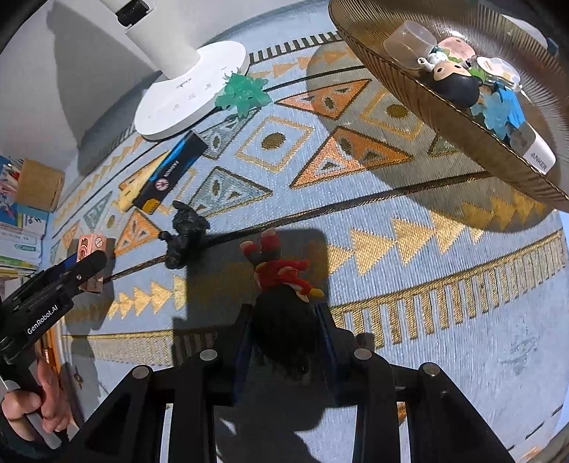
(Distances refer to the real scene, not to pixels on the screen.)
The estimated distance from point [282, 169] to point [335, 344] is 11 cm.
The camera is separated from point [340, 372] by 6 cm.
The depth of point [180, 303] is 14 cm.
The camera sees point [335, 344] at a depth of 8 cm.
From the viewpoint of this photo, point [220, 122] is 18 cm away.
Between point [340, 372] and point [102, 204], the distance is 30 cm.
